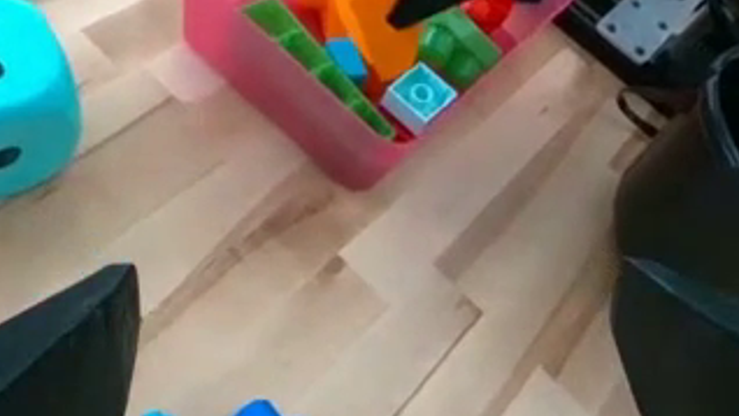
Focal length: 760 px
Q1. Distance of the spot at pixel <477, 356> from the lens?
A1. 45.4 cm from the camera.

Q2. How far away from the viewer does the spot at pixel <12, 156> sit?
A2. Roughly 36.3 cm from the viewpoint.

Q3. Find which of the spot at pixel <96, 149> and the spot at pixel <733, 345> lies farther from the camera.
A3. The spot at pixel <96, 149> is the more distant one.

